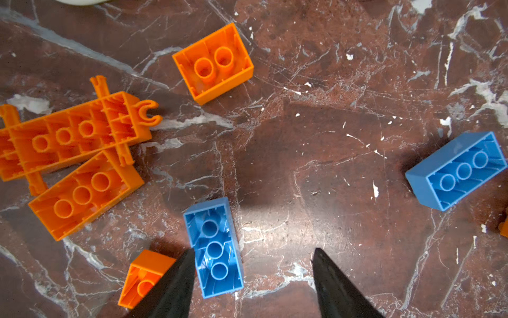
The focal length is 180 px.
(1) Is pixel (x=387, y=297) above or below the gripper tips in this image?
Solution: below
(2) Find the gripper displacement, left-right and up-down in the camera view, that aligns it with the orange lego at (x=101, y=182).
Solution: 10.9 cm left, 1.5 cm up
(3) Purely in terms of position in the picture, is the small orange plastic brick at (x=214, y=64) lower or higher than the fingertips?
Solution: higher
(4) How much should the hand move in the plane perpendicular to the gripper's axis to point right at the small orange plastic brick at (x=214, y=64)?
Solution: 2.7 cm left, 8.6 cm up
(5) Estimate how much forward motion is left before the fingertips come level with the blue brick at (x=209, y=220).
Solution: about 3.9 cm
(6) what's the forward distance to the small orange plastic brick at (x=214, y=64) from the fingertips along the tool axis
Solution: about 8.6 cm
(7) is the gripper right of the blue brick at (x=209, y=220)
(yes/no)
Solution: yes
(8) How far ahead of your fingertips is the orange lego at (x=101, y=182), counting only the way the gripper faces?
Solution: about 4.9 cm
